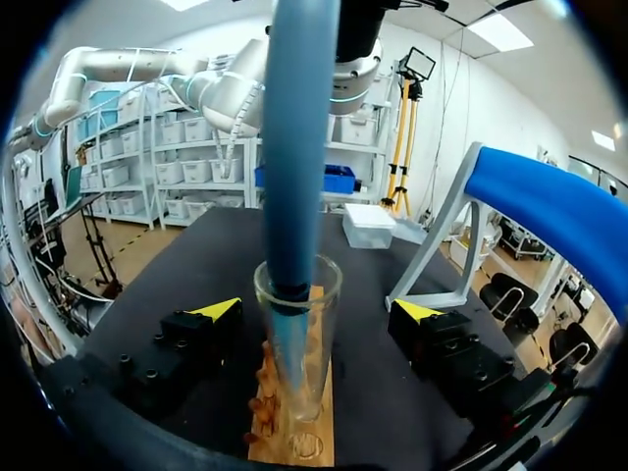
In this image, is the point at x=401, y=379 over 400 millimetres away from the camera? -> no
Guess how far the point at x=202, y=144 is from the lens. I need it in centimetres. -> The z-distance from the camera to the point at x=202, y=144 is 156.3 centimetres.
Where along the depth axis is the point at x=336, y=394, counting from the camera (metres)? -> The point at x=336, y=394 appears at a camera distance of 0.173 metres.
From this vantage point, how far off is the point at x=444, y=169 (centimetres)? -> In camera coordinates, the point at x=444, y=169 has a depth of 217.8 centimetres.
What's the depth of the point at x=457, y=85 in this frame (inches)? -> The point at x=457, y=85 sits 66.4 inches from the camera.
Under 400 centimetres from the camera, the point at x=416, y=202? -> yes
